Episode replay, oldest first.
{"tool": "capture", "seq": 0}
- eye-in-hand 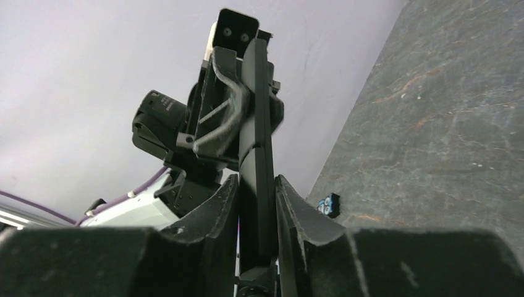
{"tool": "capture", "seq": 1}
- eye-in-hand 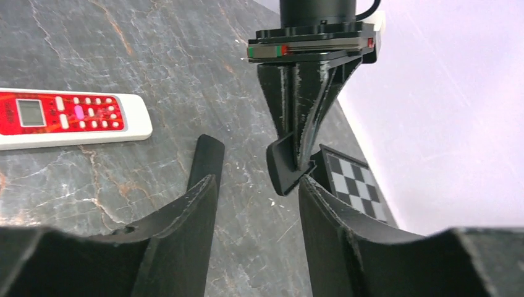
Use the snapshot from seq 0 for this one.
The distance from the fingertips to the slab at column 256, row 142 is 24 millimeters.
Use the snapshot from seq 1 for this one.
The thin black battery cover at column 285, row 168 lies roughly 47 millimeters from the fingertips.
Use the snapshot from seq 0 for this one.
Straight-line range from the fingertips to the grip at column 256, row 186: 26 millimeters.
